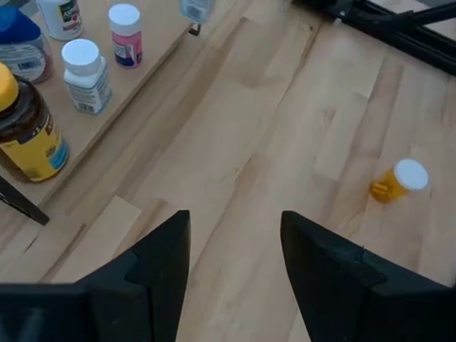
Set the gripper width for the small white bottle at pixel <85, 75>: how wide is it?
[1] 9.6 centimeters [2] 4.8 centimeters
2
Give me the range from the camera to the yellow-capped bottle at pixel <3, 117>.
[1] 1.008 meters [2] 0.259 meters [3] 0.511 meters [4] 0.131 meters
2
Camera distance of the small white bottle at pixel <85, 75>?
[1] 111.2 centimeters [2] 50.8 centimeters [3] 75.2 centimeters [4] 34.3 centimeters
4
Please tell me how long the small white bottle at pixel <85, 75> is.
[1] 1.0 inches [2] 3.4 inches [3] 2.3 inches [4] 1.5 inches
2
